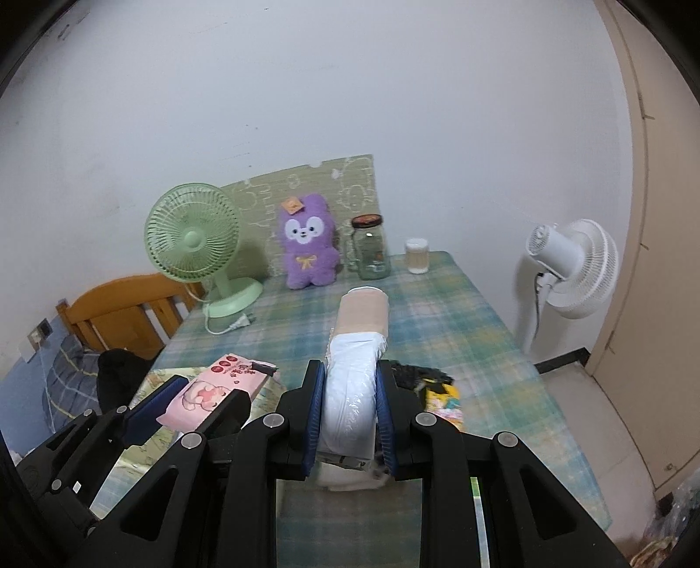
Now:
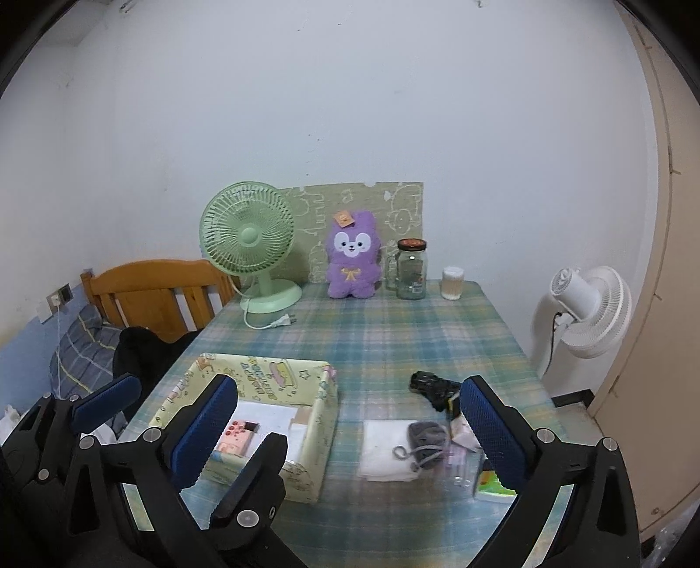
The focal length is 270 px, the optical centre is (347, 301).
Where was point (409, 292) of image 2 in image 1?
[371, 271]
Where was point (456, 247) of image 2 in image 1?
[419, 217]
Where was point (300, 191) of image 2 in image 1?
[246, 184]
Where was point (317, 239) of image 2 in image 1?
[270, 231]
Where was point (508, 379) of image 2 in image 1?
[486, 356]
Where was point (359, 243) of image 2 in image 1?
[311, 228]
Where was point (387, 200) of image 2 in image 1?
[336, 178]
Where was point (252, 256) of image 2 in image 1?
[199, 260]
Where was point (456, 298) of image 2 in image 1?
[423, 271]
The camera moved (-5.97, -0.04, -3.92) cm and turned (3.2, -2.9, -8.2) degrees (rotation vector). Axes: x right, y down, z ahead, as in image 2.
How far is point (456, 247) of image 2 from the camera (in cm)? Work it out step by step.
Same point in image 1: (419, 217)
Lens distortion: too large to triangulate
Depth ~ 70.7 cm
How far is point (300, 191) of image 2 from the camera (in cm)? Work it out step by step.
Same point in image 1: (246, 184)
Lens distortion: too large to triangulate
Depth ~ 67.7 cm
